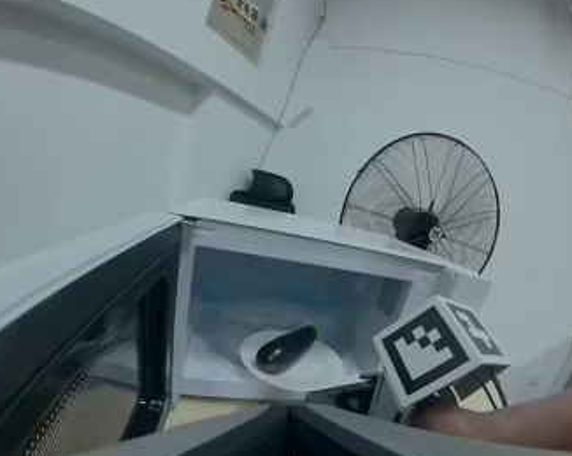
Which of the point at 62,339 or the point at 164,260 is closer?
the point at 62,339

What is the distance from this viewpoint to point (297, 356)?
370 millimetres

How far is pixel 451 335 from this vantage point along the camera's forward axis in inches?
6.29

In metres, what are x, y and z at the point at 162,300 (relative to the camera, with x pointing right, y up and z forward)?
(-0.113, -0.063, 0.221)

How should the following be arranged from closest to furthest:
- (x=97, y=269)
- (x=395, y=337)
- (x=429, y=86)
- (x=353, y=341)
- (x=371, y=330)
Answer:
(x=97, y=269) → (x=395, y=337) → (x=371, y=330) → (x=353, y=341) → (x=429, y=86)

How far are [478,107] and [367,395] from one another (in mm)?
1856

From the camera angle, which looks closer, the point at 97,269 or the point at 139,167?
the point at 97,269

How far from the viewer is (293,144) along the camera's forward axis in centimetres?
179.9

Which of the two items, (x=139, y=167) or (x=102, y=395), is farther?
(x=139, y=167)

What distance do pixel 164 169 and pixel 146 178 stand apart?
3.99 inches

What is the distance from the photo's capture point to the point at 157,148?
110.6 cm

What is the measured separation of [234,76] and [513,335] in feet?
6.938

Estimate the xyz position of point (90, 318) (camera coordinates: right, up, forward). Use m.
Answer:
(-0.085, -0.036, 0.095)

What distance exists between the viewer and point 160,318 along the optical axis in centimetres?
22.2

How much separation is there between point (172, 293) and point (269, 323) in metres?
0.275

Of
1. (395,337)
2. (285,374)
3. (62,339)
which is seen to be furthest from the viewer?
(285,374)

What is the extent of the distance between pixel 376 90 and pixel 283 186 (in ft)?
2.850

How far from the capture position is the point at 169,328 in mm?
245

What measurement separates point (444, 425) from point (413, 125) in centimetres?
172.9

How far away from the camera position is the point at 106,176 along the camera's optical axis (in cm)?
91.9

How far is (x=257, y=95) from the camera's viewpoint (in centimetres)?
143.4

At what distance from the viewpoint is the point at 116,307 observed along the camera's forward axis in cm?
12.3

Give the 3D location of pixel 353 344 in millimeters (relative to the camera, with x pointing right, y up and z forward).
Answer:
(122, -205, 431)
